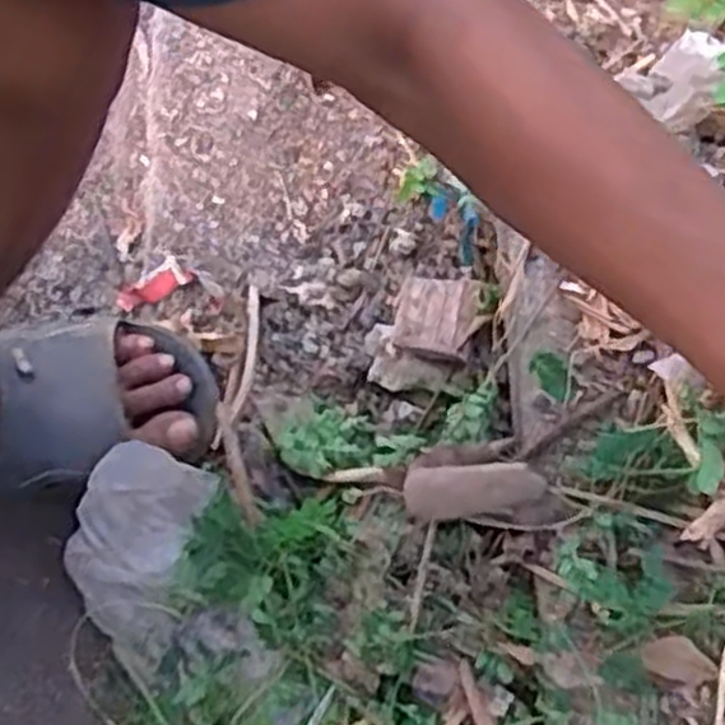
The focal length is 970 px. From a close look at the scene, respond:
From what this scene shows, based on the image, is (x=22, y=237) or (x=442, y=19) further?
(x=22, y=237)

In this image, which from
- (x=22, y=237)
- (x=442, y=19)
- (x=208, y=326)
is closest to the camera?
(x=442, y=19)

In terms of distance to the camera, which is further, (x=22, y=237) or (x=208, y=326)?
(x=208, y=326)

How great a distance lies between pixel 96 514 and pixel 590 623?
280 millimetres

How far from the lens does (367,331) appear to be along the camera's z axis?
65.3cm

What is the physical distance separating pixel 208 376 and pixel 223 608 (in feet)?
0.46

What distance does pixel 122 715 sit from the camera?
0.59 metres

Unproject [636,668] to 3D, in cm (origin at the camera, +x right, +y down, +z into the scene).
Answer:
(13.4, 14.5, 47.9)

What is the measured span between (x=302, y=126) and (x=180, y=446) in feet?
0.80

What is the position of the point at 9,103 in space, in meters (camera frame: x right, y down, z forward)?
(-0.110, -0.083, 0.310)

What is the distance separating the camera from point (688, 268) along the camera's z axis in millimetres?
323

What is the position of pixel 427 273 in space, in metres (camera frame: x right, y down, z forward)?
(0.046, -0.063, 0.658)

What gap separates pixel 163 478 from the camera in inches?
23.10

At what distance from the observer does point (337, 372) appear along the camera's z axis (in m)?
0.65

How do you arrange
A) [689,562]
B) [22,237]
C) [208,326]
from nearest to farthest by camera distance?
[22,237] → [689,562] → [208,326]

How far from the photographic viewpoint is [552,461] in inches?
20.08

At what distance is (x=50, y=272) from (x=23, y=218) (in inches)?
12.32

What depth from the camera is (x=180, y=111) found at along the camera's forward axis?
70.8 centimetres

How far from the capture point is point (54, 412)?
1.942 ft

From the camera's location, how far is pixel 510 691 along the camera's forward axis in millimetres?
526

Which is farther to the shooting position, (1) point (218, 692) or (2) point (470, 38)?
(1) point (218, 692)

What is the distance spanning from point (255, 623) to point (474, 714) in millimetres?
131

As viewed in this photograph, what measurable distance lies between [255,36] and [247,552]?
339mm
